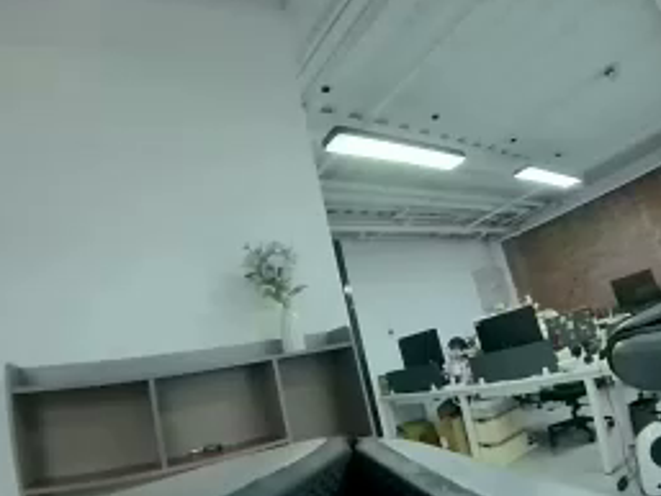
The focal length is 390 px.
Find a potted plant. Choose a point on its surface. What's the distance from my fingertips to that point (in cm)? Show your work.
Where the fingertips would meet: pixel (377, 434), depth ≈ 11.0 cm
Potted plant: pixel (271, 263), depth ≈ 105.2 cm
Forward = object depth − fingertip depth = 105.2 − 11.0 = 94.2 cm
Right of the fingertips ≈ -22.6 cm
Down from the fingertips ≈ -3.1 cm
Total distance = √(forward² + right² + down²) = √(94.2² + (-22.6)² + (-3.1)²) = 96.9 cm
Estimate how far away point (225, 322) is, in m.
1.111
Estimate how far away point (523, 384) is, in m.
3.036
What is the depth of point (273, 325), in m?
1.196
